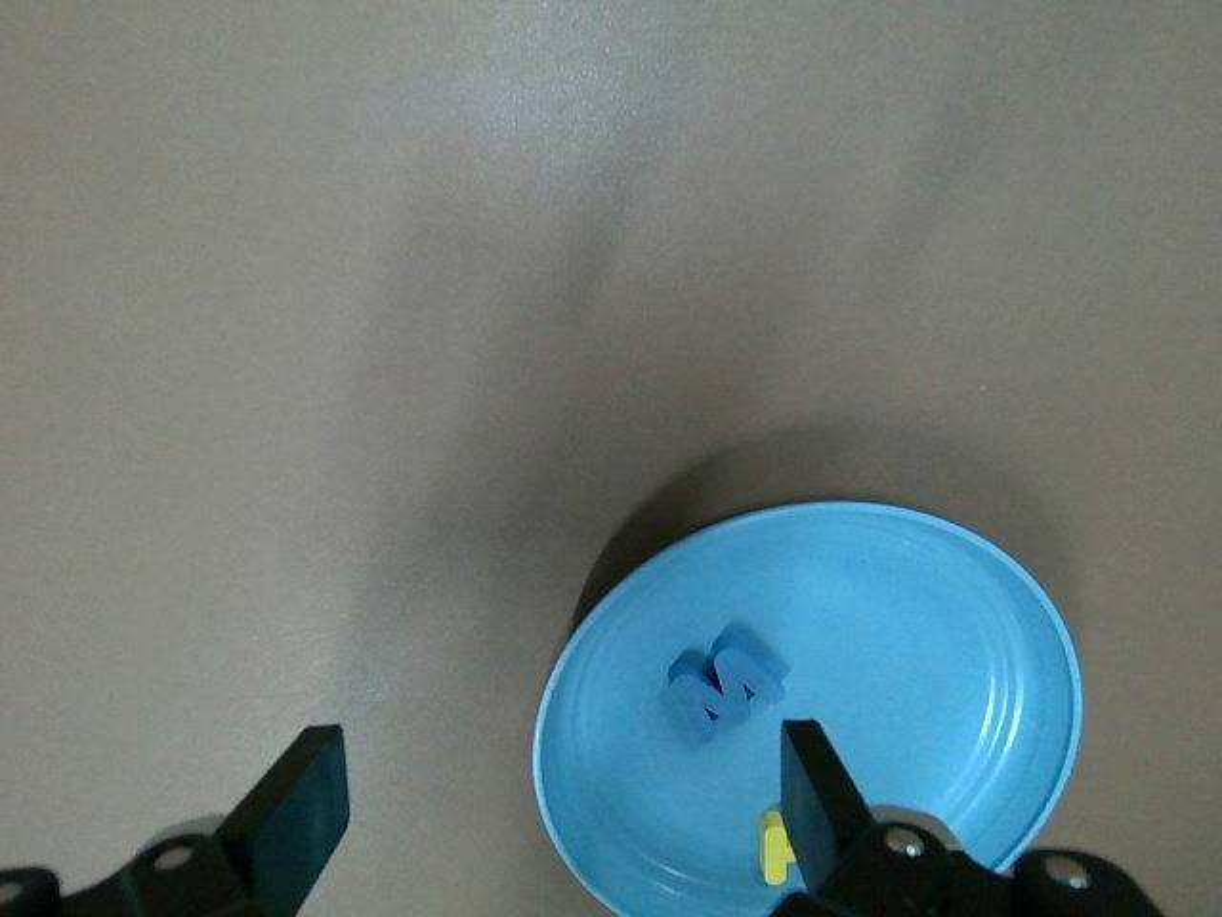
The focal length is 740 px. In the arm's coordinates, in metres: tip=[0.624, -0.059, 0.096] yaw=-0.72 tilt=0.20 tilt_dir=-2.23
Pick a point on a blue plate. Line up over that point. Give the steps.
Blue plate: at (913, 640)
Where the gripper would land: (577, 541)
Error right in the picture ≈ 0.124 m
Error up in the picture ≈ -0.043 m
Picture right, in the arm's axes = (cos(yaw), sin(yaw)) = (cos(-0.72), sin(-0.72)) = (0.752, -0.659)
Picture up, in the arm's axes = (-sin(yaw), cos(yaw)) = (0.659, 0.752)
Move = error right × picture right + error up × picture up = 0.124 × (0.752, -0.659) + (-0.043) × (0.659, 0.752) = (0.065, -0.114) m
Target = tip + move = (0.624, -0.059) + (0.065, -0.114) = (0.689, -0.173) m
Length of the move = √(0.065² + (-0.114)²) = 0.131 m
Lined up before moving (within 0.02 m)? 0.131 ≥ 0.02, so no
